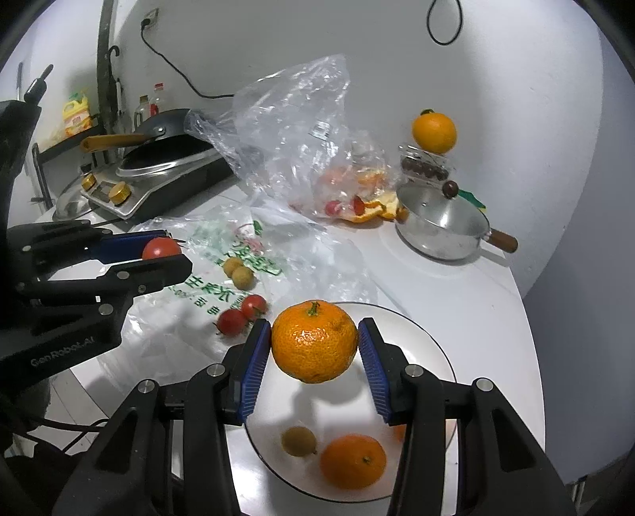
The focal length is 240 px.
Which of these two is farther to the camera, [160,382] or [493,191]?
[493,191]

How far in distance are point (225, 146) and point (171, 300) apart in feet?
1.049

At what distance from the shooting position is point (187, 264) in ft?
0.427

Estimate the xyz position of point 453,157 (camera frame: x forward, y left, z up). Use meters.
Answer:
(0.504, -0.352, 0.257)

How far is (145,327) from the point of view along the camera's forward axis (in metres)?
0.216

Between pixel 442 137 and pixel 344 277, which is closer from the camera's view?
pixel 344 277

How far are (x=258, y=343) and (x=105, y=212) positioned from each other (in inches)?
22.17

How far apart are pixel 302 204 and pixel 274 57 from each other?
48.2cm

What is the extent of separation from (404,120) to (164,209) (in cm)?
56.4

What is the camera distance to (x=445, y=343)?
0.763 feet

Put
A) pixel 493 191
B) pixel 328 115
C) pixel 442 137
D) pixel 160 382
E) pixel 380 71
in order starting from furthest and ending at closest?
pixel 493 191
pixel 380 71
pixel 442 137
pixel 328 115
pixel 160 382

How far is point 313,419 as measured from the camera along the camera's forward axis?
0.545 feet

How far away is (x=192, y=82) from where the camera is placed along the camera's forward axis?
1.897ft

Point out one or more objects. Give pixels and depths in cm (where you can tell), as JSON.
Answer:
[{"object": "small yellow-brown fruit", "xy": [299, 441], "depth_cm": 13.6}, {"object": "white plate", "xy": [433, 345], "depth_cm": 19.6}, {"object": "orange", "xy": [433, 131], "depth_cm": 38.8}, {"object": "mandarin", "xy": [314, 341], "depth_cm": 10.1}, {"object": "lidded steel pot", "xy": [443, 222]}]

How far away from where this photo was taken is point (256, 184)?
41.8 centimetres

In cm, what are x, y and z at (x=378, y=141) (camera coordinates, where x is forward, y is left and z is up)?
(55.1, -16.4, 29.7)

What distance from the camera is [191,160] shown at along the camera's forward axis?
396 millimetres

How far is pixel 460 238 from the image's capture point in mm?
297
